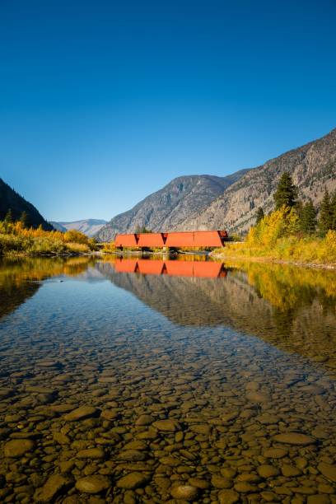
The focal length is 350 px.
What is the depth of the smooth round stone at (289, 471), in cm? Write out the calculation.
Opposite edges: (280, 470), (301, 472)
True size ≈ 28.7 cm
Apparent size = √((301 - 280)² + (472 - 470)²) = 21 px
Depth = focal length × true size / apparent size = 350 × 28.7 / 21 = 478.3 cm
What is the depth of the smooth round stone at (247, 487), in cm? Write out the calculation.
Opposite edges: (234, 487), (257, 487)
True size ≈ 30.2 cm
Apparent size = 257 - 234 = 23 px
Depth = focal length × true size / apparent size = 350 × 30.2 / 23 = 459.6 cm
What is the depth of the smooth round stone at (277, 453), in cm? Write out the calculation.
Opposite edges: (263, 452), (287, 453)
True size ≈ 36.6 cm
Apparent size = √((287 - 263)² + (453 - 452)²) = 24 px
Depth = focal length × true size / apparent size = 350 × 36.6 / 24 = 533.8 cm
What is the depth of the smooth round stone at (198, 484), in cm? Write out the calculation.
Opposite edges: (187, 480), (210, 486)
True size ≈ 30.1 cm
Apparent size = √((210 - 187)² + (486 - 480)²) = 24 px
Depth = focal length × true size / apparent size = 350 × 30.1 / 24 = 439.0 cm
